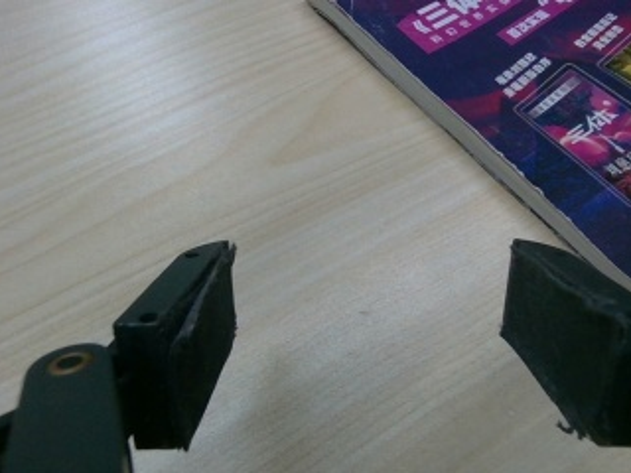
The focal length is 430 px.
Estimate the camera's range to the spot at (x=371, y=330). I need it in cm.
13.2
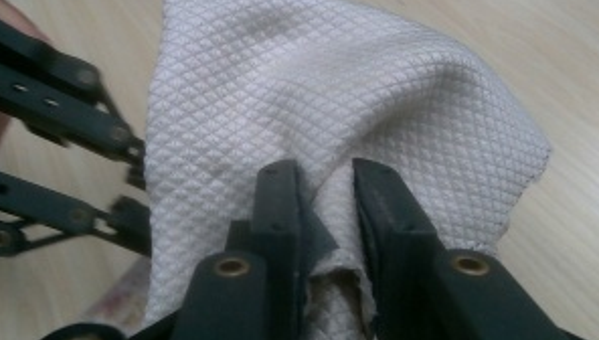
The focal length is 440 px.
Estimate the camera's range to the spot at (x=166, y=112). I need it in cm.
9.9
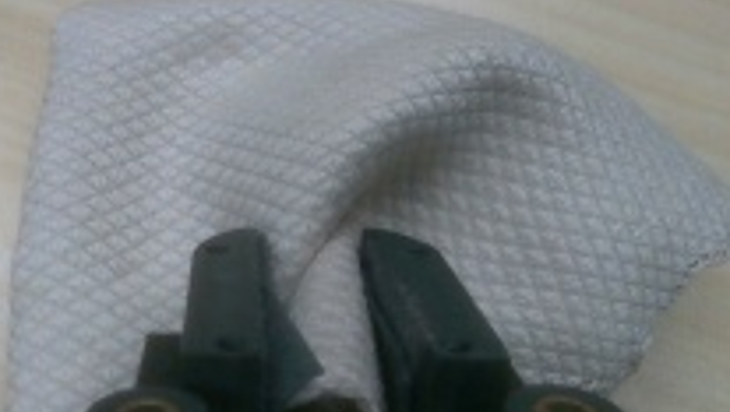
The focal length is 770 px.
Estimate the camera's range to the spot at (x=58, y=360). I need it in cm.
9.5
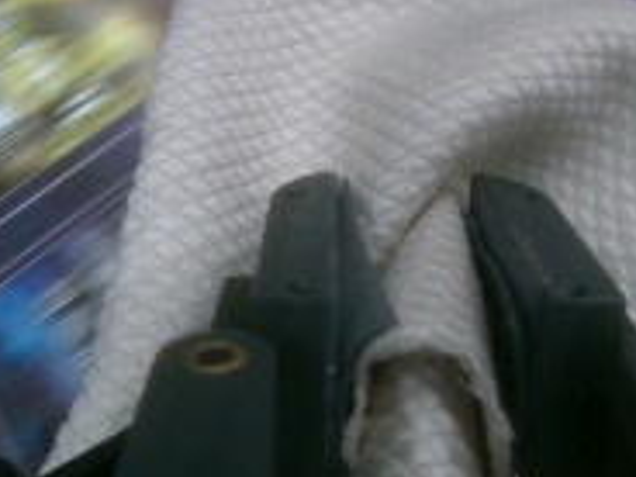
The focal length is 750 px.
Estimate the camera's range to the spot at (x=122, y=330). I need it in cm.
9.2
